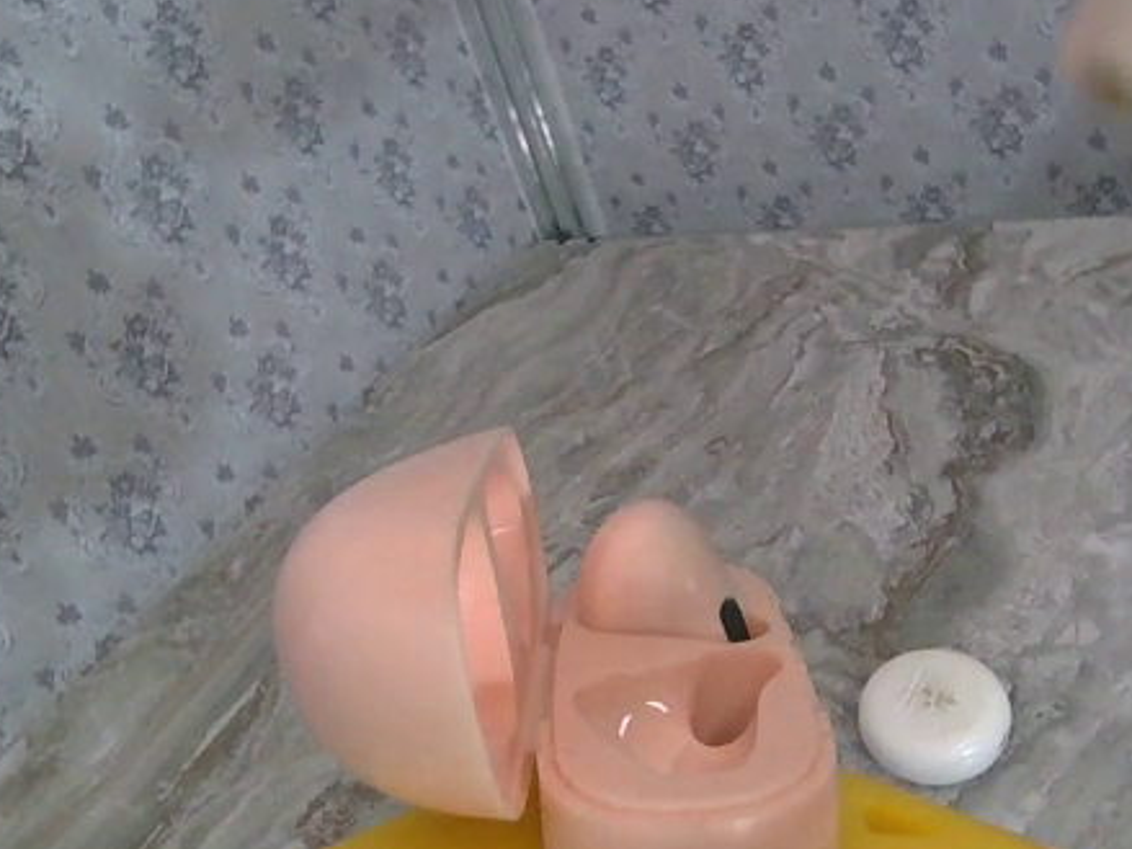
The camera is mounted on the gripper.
> Is the small white round disc seen at (934, 716) too wide to fit between gripper fingers that open to 2 cm?
(A) No
(B) Yes
(B) Yes
> Going by the photo, to move the salmon-pink charging case seen at (687, 803) to where the small white round disc seen at (934, 716) is, would you go right or left?
(A) right
(B) left
(A) right
> The salmon-pink charging case seen at (687, 803) is the target. Does the small white round disc seen at (934, 716) need to go farther from the camera or closer to it to reach it? Pick one.
(A) closer
(B) farther
(A) closer
